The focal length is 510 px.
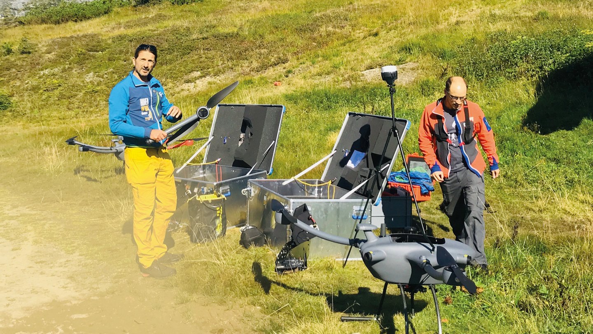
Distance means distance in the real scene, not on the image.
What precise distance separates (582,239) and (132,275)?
484 cm

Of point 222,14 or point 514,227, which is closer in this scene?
point 514,227

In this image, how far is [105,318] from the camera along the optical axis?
444cm

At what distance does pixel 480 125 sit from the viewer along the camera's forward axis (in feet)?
16.5

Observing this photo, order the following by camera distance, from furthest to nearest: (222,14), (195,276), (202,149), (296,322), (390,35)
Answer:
(222,14), (390,35), (202,149), (195,276), (296,322)

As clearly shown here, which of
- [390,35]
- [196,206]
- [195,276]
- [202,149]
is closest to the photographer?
[195,276]

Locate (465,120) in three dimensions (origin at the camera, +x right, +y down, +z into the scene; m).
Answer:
(1.63, -0.45, 4.96)

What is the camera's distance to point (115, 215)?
7.27 meters

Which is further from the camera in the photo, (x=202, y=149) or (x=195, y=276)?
(x=202, y=149)

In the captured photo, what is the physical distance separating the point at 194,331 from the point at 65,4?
1535 inches

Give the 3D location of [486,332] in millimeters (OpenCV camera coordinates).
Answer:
(1491, 1293, 4027)

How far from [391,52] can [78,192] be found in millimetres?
10417

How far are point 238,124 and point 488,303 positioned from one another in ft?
15.3

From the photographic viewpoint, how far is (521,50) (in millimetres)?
11656

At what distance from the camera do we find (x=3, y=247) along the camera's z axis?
6164mm

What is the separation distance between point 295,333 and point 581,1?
15803 mm

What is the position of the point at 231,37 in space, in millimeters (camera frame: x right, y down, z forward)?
(-2963, -5908, 23500)

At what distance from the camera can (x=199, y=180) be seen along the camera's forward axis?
6.70 metres

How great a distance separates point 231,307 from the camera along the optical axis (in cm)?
464

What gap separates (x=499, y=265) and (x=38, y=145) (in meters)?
10.2

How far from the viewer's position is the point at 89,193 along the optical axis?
8.33 meters

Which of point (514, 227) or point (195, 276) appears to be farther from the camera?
point (514, 227)

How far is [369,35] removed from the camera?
1916 centimetres
